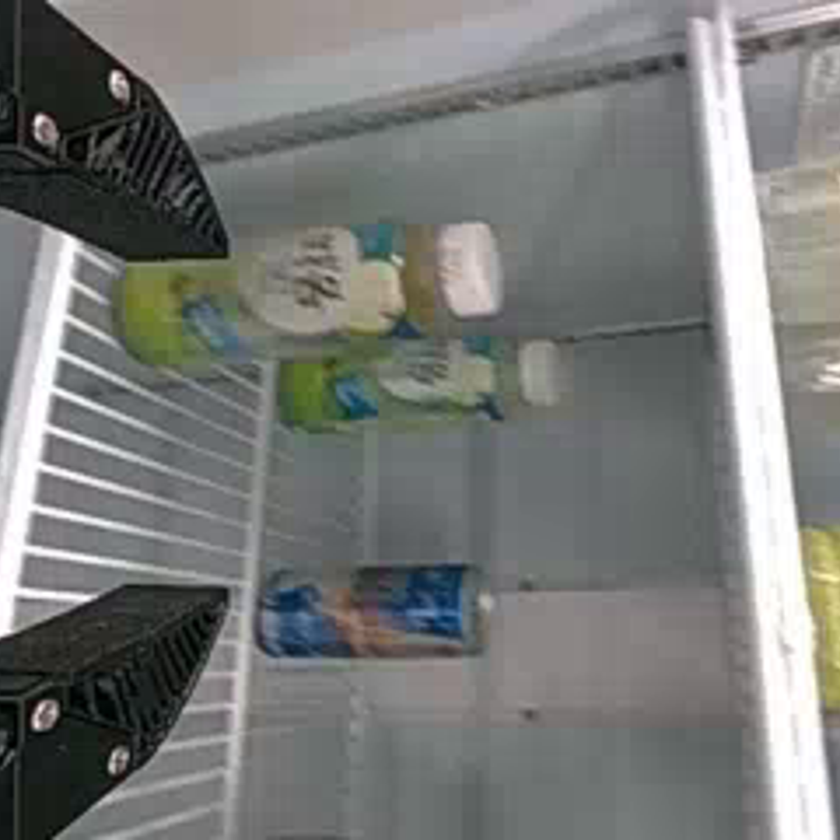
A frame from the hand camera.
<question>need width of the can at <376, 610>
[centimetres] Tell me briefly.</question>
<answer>Close to 4.8 cm.</answer>
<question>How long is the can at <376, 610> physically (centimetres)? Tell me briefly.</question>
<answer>Approximately 13.5 cm.</answer>
